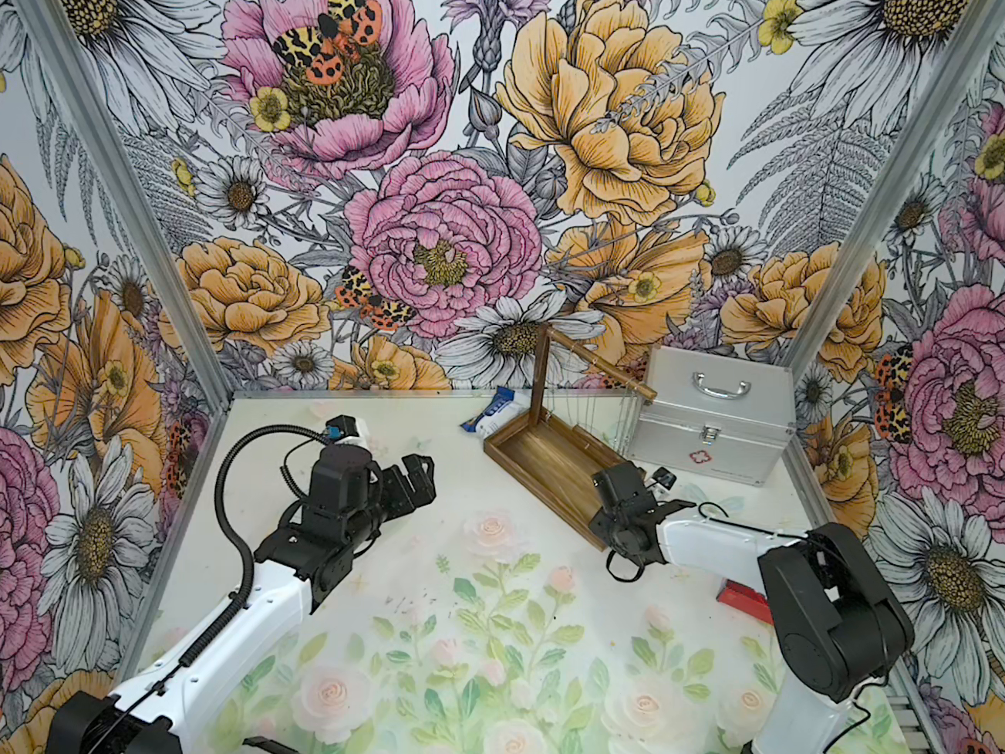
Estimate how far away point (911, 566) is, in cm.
91.0
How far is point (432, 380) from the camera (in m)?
1.265
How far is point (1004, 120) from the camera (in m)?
0.744
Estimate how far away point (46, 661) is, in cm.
76.8
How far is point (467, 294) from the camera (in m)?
1.089
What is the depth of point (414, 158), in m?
0.908
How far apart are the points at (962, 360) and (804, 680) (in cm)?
57.8
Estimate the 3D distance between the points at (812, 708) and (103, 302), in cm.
105.1
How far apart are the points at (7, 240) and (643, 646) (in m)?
1.007
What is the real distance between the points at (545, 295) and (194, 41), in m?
0.649
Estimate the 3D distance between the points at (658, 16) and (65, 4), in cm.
76.6
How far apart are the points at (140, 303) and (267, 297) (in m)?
0.209
